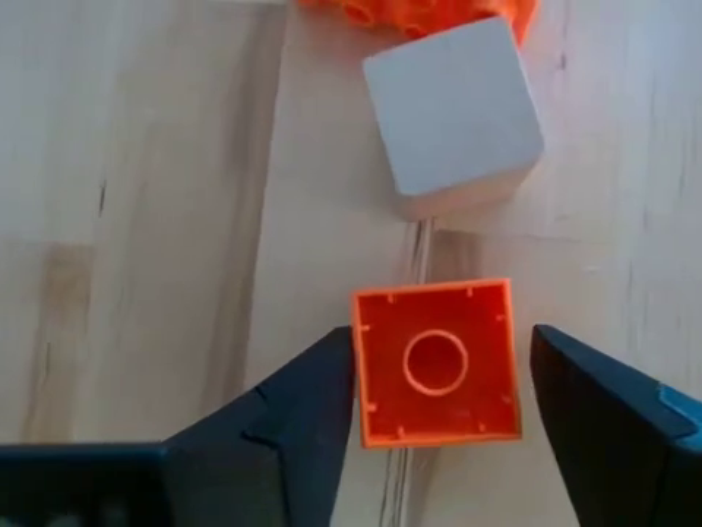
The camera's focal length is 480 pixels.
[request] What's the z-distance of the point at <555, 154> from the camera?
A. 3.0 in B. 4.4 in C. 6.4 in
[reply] B
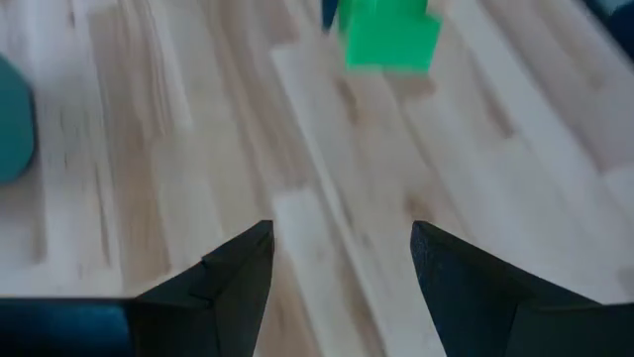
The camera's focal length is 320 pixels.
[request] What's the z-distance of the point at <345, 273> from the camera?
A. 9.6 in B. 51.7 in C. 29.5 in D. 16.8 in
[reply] A
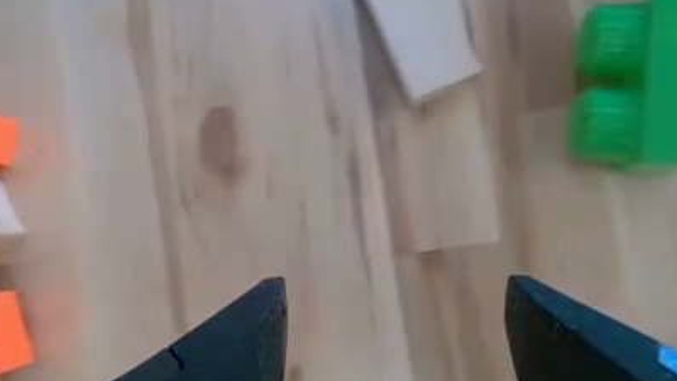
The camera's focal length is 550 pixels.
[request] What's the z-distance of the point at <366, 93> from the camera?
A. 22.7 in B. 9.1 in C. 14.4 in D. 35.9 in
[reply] B
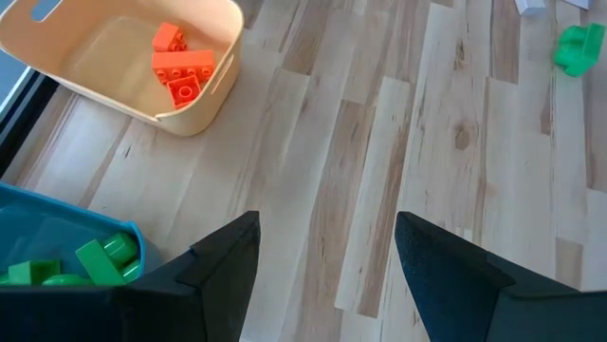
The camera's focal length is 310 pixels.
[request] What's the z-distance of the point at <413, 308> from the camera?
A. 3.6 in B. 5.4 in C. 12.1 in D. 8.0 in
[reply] C
